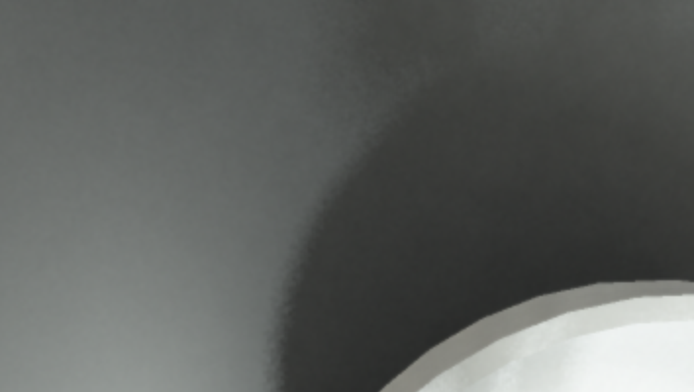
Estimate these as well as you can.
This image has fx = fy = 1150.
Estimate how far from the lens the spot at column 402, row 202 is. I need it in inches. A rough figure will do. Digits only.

6

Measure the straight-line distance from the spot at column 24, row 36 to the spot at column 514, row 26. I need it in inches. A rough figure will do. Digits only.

2

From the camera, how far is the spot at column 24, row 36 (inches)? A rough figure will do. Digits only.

5

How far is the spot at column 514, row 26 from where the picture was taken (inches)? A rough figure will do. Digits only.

6

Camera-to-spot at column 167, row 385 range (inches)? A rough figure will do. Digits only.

6

